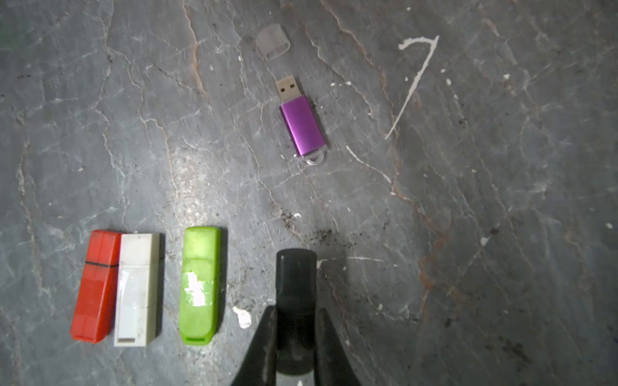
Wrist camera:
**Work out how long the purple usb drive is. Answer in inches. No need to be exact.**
I'd say 2 in.

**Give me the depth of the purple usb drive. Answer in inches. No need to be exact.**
5 in or so.

